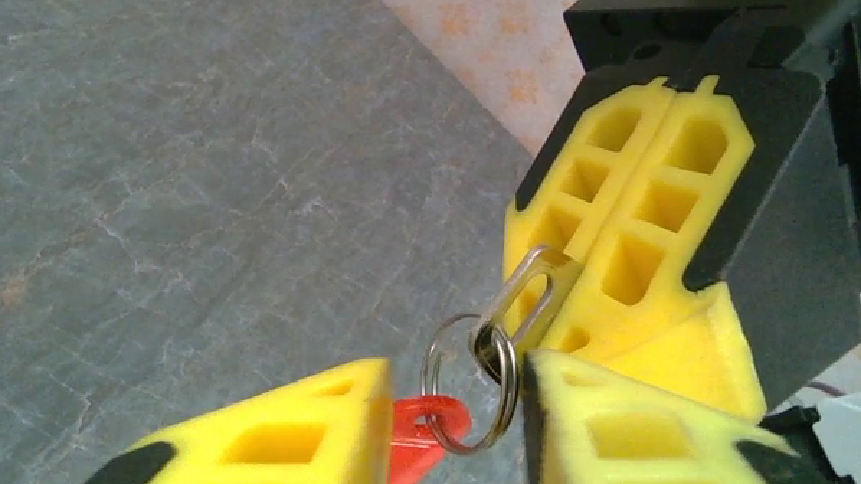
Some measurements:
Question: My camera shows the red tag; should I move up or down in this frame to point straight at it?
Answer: In the camera picture, the vertical way to aim at the red tag is down.

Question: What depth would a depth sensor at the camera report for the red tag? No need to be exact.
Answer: The estimated depth of the red tag from the camera is 10 centimetres.

